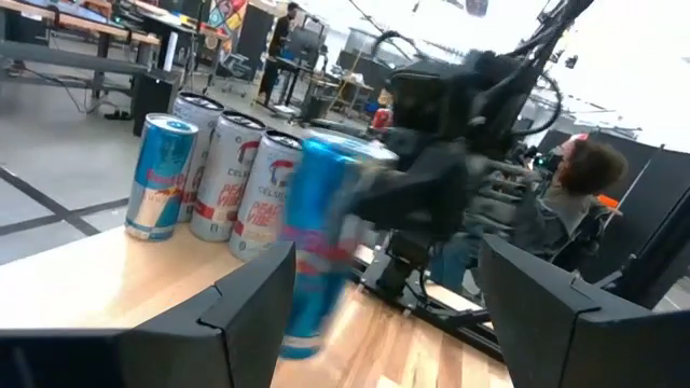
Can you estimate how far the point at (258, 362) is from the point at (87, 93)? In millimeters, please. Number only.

4171

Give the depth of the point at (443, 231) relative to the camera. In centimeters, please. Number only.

22.0

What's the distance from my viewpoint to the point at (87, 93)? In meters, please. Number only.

3.291

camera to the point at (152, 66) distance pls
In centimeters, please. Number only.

354.5

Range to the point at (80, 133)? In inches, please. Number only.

109.5

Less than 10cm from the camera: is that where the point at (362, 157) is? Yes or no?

No.

